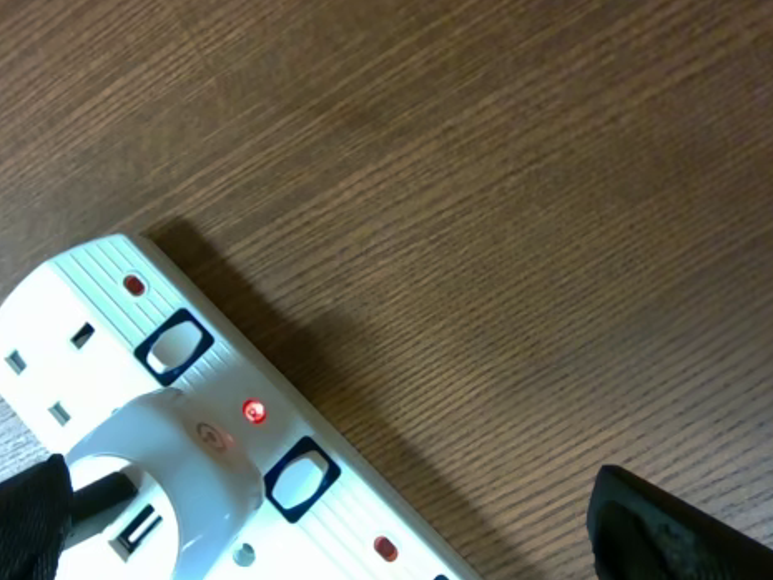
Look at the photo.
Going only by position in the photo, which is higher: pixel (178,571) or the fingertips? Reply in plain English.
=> The fingertips are higher in the photo.
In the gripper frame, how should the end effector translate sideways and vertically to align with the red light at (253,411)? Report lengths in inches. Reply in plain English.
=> Move the gripper 0.9 inches to the left and 1.0 inches down.
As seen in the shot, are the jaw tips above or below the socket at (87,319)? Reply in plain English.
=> The jaw tips appear below the socket at (87,319) in the shot.
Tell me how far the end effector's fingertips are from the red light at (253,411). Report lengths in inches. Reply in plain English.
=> My estimate: 2.6 inches.
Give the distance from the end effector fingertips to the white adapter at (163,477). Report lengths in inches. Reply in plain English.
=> It's 1.8 inches.
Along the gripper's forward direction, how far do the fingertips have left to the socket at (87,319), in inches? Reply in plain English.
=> I'd say 2.9 inches.
